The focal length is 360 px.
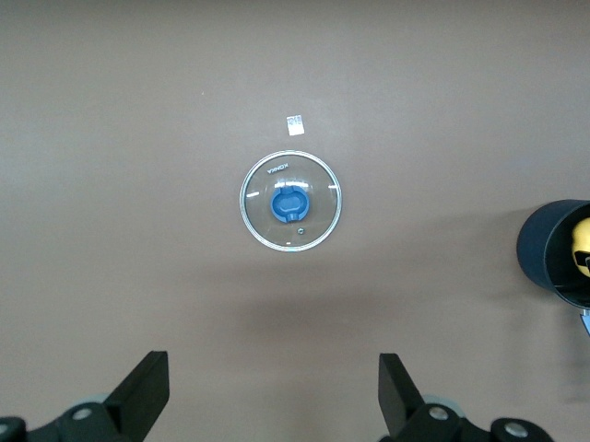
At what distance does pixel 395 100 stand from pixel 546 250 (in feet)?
1.074

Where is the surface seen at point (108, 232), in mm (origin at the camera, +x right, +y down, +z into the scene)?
(-337, 13, 631)

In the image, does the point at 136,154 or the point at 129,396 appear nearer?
the point at 129,396

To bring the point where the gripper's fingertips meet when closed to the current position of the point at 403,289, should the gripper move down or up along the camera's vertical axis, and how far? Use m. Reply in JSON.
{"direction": "down", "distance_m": 0.051}

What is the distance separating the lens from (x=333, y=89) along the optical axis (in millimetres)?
592

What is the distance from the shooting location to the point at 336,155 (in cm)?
60.4

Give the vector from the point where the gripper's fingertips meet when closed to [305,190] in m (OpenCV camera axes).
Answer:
(0.024, -0.122, 0.446)

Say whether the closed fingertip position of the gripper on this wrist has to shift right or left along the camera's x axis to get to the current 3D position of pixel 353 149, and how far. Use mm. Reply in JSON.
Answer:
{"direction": "right", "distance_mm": 104}

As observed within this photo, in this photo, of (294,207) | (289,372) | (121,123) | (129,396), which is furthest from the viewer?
(289,372)

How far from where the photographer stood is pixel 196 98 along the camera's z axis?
1.968 ft

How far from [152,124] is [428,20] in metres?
0.488

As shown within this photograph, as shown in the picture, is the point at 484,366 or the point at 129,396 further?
the point at 484,366

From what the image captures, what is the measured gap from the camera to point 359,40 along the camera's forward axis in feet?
1.908

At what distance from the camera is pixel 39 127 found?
24.17 inches

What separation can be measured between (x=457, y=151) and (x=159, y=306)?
23.14 inches

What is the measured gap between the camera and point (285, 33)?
58.4 centimetres

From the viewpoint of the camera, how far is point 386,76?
1.925ft

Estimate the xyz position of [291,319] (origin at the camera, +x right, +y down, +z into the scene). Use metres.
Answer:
(-0.011, 0.170, 0.639)

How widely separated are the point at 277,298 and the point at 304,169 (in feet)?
0.759

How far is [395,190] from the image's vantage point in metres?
0.608

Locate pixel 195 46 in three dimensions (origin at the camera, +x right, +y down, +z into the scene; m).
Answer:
(-0.170, -0.297, 0.590)

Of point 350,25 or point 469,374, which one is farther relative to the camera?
point 469,374

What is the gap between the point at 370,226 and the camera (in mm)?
616

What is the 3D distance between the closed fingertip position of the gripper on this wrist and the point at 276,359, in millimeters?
519

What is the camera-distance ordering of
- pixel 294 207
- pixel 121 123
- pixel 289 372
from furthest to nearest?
pixel 289 372
pixel 121 123
pixel 294 207

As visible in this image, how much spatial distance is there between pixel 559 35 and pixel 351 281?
523mm

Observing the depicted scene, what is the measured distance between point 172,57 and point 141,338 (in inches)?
19.62
